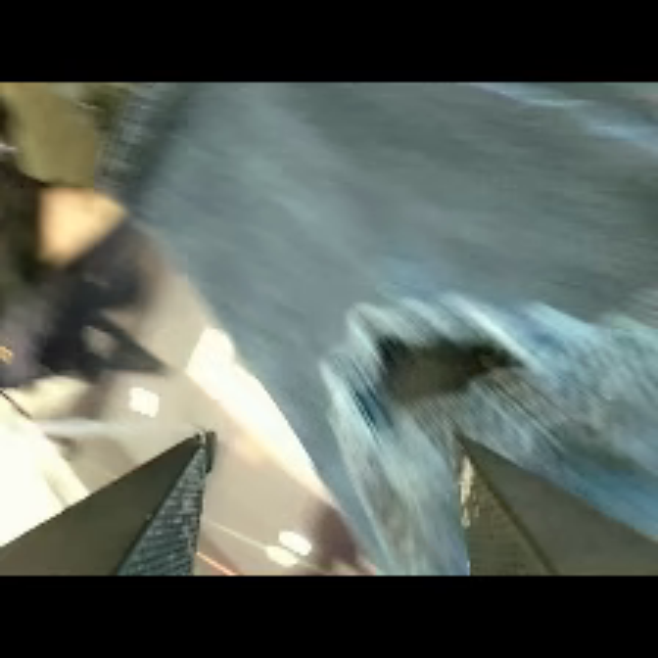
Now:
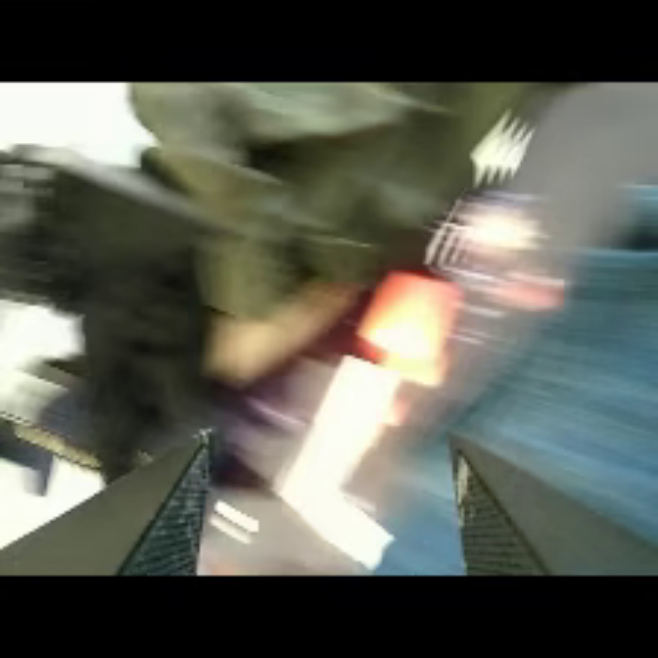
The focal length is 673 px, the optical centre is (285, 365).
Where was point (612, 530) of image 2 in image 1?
on the gripper
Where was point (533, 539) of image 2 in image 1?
on the gripper
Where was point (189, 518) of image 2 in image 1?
on the gripper
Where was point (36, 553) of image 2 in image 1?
on the gripper
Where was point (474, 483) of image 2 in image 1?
on the gripper
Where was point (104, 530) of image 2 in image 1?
on the gripper
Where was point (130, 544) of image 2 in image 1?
on the gripper
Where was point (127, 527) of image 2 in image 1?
on the gripper
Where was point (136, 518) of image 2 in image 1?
on the gripper
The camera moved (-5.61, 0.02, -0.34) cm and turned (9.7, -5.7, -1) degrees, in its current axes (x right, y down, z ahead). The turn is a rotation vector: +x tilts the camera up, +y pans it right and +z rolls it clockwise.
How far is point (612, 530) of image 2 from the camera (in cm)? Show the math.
Match in image 1: it moves with the camera, so can't triangulate
Depth ≈ 11.8 cm
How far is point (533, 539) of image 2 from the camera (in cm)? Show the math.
Match in image 1: it moves with the camera, so can't triangulate
Depth ≈ 12.7 cm
